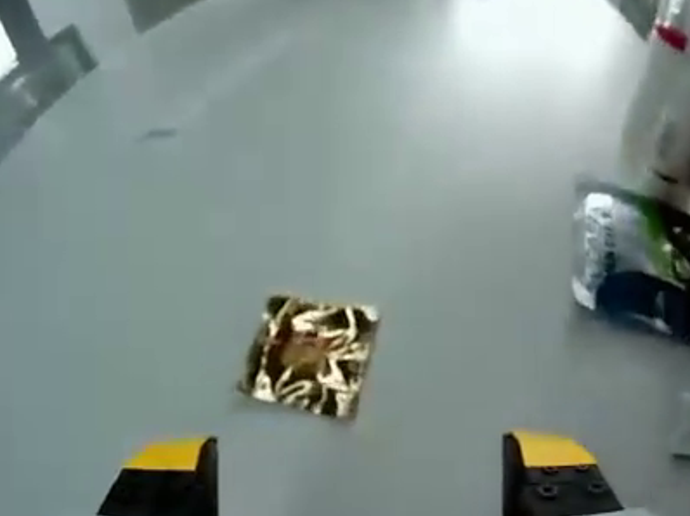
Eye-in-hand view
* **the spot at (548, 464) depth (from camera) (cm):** 8
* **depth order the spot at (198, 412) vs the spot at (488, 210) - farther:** spot at (488, 210)
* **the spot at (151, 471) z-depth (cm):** 8
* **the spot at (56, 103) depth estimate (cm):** 59
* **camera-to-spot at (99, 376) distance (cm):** 19
